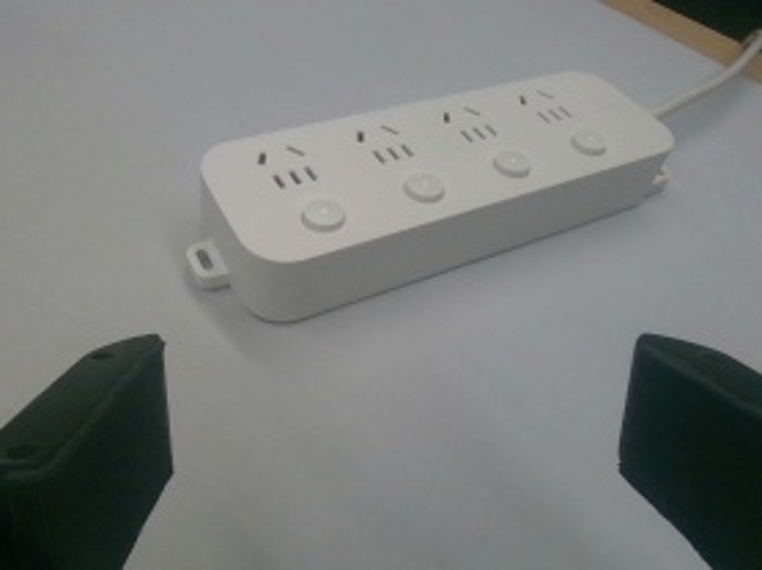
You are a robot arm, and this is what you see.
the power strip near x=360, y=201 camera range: 21.1 centimetres
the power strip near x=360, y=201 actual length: 20.7 centimetres
